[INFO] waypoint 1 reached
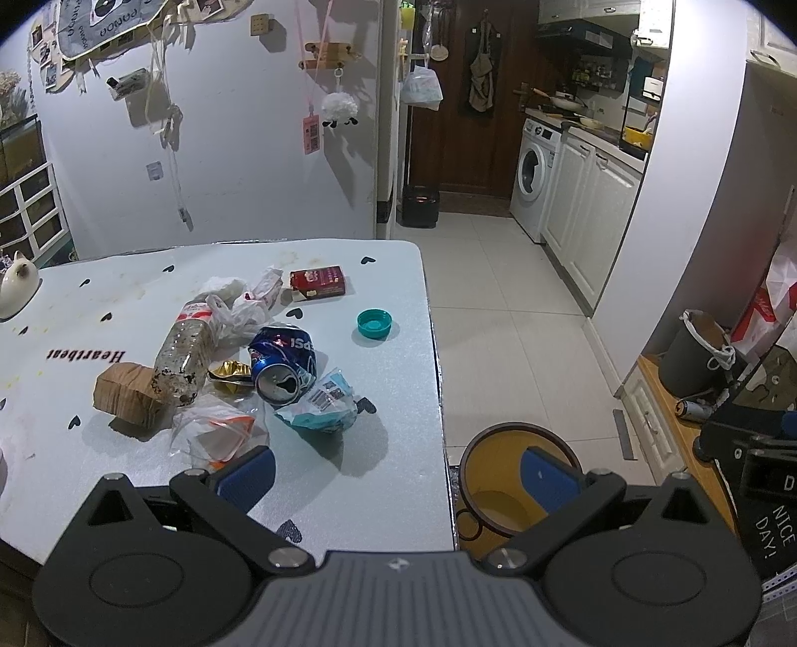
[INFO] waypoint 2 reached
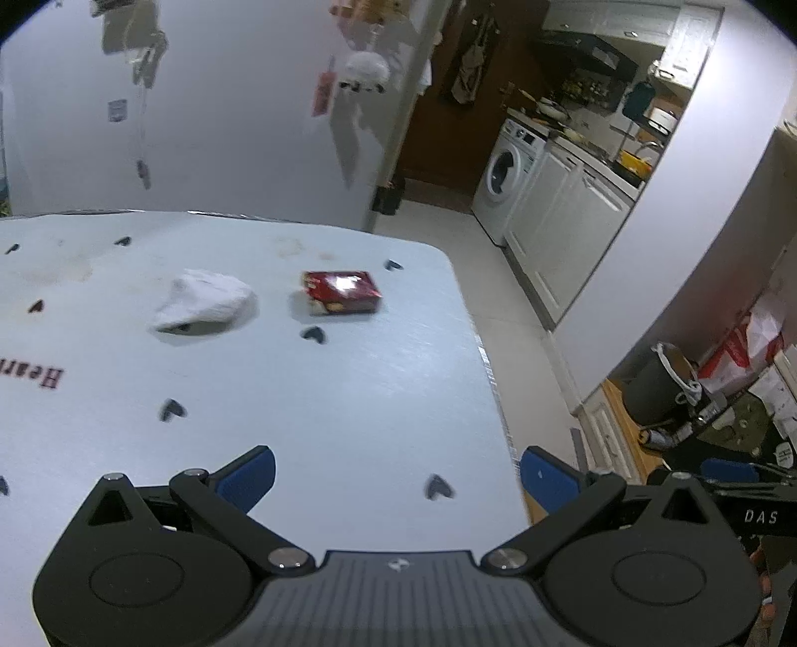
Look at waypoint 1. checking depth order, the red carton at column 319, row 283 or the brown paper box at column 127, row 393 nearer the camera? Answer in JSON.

{"estimate": "brown paper box"}

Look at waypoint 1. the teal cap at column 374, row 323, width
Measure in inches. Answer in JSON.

{"estimate_in": 2.0}

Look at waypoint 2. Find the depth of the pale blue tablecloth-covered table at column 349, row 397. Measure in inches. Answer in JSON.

{"estimate_in": 14.5}

